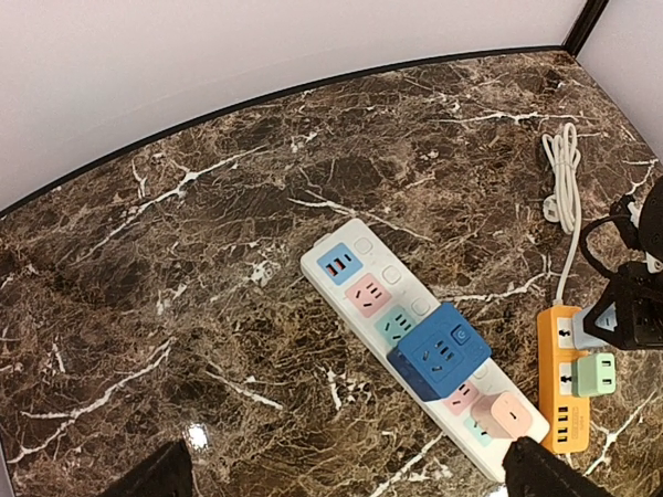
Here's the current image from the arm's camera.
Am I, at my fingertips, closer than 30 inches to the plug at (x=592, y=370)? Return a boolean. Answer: True
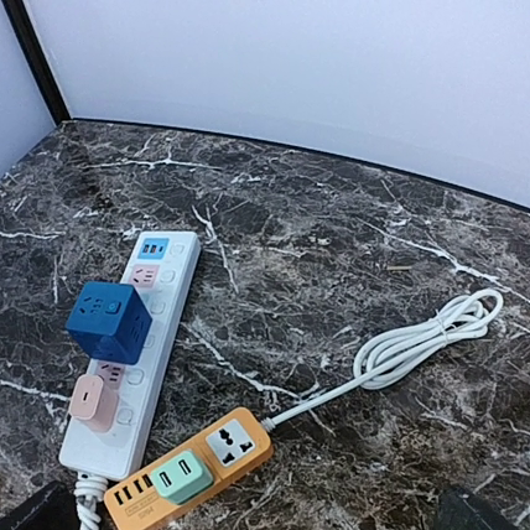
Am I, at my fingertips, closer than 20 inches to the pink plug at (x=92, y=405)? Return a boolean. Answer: True
